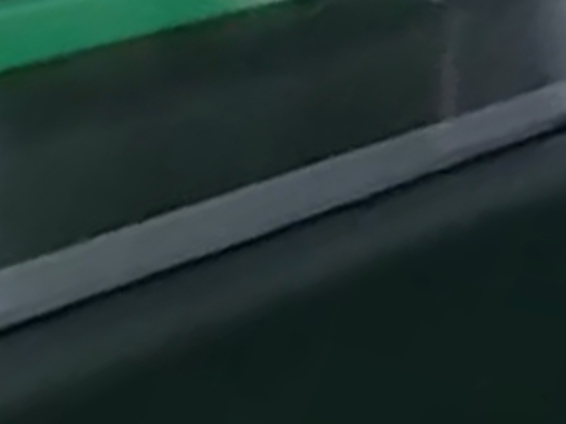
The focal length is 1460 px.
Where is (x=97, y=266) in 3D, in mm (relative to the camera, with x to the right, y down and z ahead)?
(-103, 30, 823)

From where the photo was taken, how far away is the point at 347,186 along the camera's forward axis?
2.922 feet

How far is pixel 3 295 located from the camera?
802 mm

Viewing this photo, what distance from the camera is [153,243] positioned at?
837mm

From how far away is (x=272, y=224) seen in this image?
0.87 m

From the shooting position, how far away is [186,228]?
2.798ft

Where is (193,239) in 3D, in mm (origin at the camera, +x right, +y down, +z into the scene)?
(-52, 16, 852)

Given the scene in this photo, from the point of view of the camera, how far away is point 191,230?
85.4cm

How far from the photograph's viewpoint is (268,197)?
2.861ft

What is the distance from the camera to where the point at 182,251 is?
84.6cm

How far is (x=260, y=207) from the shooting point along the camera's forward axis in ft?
2.86

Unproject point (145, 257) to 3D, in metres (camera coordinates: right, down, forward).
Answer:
(-0.077, 0.026, 0.833)
